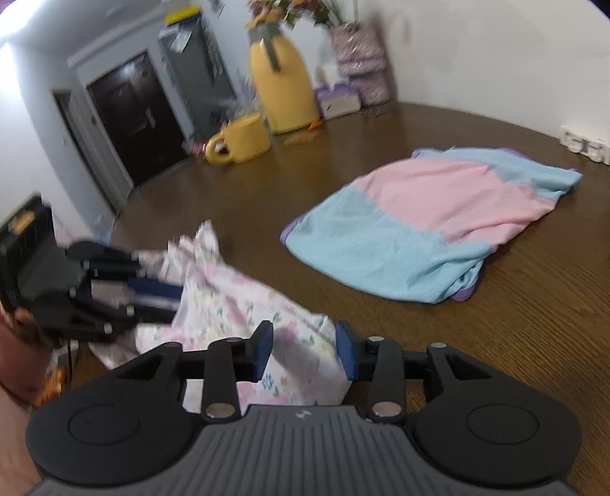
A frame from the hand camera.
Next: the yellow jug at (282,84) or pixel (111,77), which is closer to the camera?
the yellow jug at (282,84)
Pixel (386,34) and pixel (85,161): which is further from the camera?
pixel (85,161)
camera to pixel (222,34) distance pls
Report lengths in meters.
1.86 meters
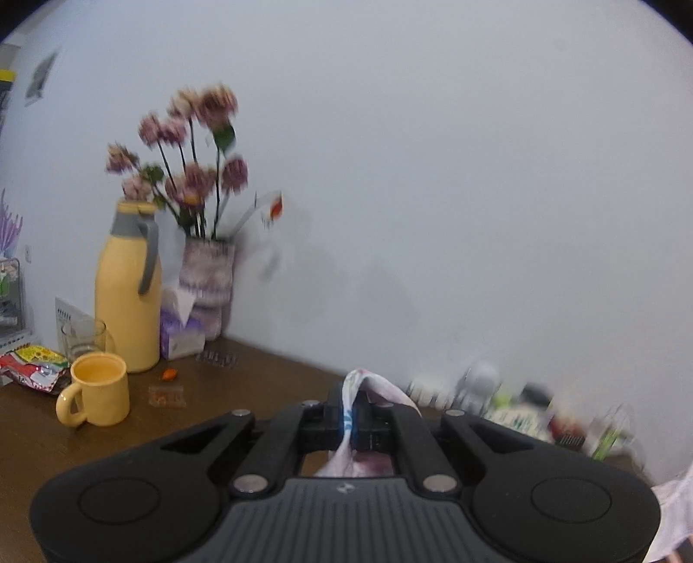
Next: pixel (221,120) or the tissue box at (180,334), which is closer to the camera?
pixel (221,120)
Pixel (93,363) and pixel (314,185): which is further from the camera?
pixel (314,185)
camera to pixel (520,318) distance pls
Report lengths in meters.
0.68 meters
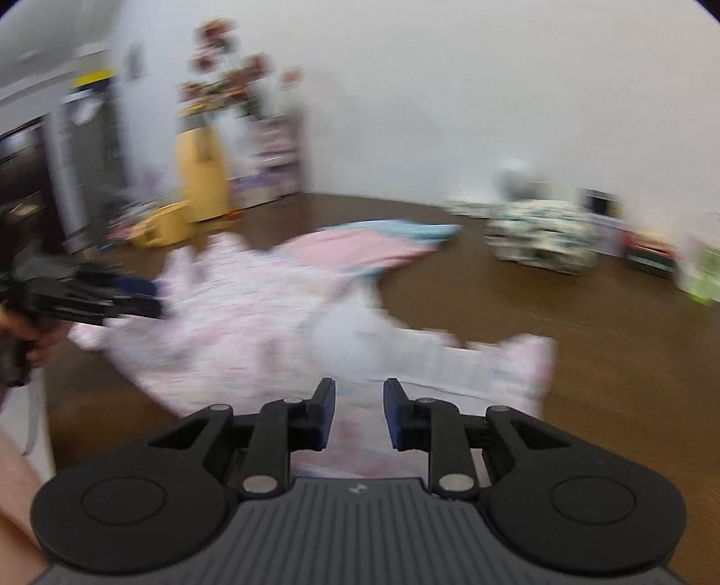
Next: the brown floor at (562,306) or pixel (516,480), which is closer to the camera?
pixel (516,480)
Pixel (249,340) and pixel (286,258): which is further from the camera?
pixel (286,258)
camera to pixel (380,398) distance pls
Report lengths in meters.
0.24 meters
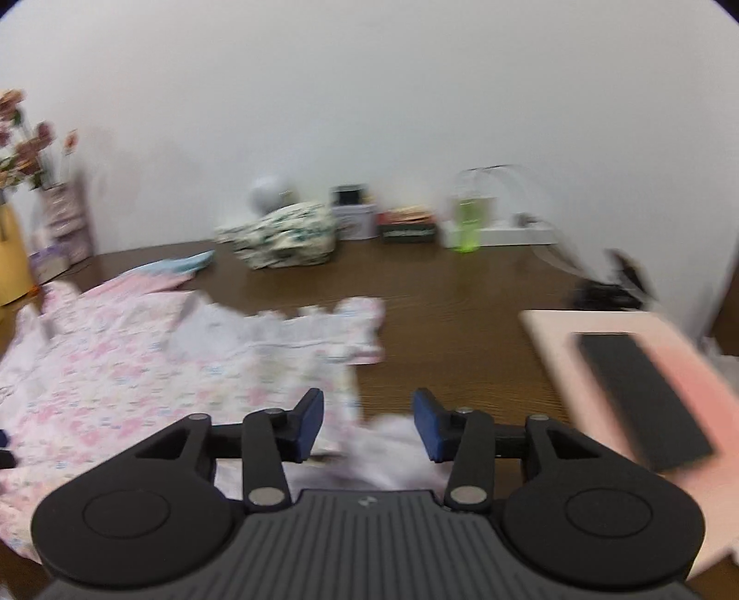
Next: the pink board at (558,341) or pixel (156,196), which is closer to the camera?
the pink board at (558,341)
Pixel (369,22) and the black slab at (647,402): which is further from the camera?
pixel (369,22)
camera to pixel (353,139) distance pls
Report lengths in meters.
0.62 meters
